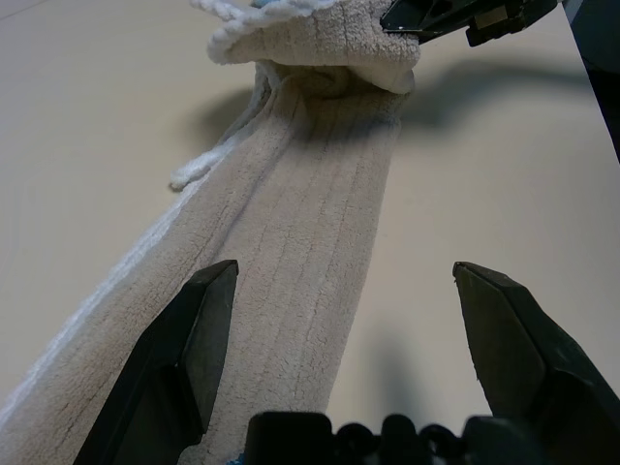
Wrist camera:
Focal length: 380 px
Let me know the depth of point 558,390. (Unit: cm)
7.4 cm

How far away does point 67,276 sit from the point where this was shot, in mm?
174 mm

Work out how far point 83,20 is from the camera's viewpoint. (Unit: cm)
37.2 cm

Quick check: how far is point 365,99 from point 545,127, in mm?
130 mm

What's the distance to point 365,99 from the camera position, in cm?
27.6 cm

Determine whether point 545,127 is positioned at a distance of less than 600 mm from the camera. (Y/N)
Y

